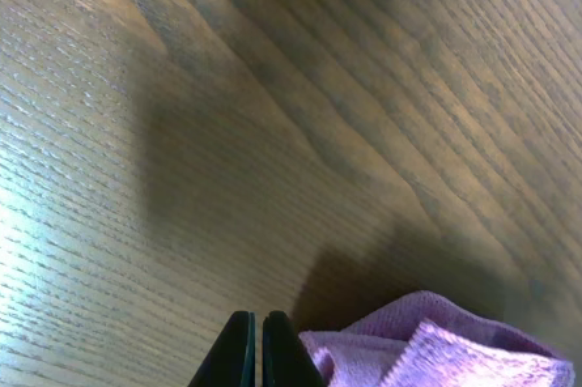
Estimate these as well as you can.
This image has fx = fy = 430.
Determine, in the wrist camera frame, whether the TCP must shift up or down to point straight at the purple terry cloth at 425,358. Answer: Camera frame says down.
how far ahead of the gripper tips is the purple terry cloth at 425,358 along its axis
(Unit: millimeters) Answer: Approximately 43 millimetres.
Does the end effector need a leftward or rightward shift to align with the purple terry cloth at 425,358? Answer: Right!
